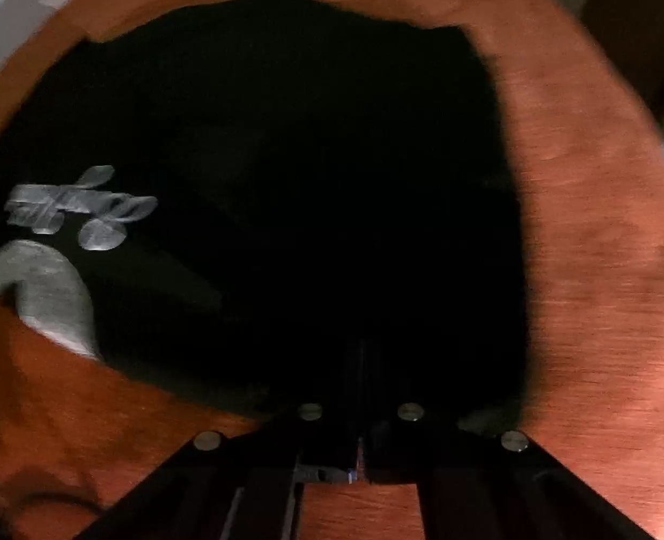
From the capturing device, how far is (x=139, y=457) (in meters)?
0.135

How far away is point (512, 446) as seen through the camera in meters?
0.064

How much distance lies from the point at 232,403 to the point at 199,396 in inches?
0.71

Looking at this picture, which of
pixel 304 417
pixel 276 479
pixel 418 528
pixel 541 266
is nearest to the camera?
pixel 276 479

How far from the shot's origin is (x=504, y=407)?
0.144m

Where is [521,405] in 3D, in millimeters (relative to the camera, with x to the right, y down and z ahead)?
(98, 73, 143)

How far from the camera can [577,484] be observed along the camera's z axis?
0.047 meters

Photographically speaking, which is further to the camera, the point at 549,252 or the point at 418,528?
the point at 549,252

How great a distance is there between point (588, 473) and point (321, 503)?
15.3cm

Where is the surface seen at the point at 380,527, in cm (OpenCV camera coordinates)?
(2.0, 12.6, 12.4)

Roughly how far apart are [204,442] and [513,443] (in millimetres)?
77

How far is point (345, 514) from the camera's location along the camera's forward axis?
0.127 meters

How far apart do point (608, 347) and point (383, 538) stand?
174 mm

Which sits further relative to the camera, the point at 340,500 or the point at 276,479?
the point at 340,500

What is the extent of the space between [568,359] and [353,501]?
0.466ft

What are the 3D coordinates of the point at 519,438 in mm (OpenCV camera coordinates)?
(46, 44, 66)

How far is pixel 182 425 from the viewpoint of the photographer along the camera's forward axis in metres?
0.146

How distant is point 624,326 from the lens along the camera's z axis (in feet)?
0.507

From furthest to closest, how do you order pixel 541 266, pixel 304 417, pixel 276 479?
1. pixel 541 266
2. pixel 304 417
3. pixel 276 479

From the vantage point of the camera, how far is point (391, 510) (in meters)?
0.128

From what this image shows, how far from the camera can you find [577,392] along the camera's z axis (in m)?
0.143

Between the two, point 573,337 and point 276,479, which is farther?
point 573,337
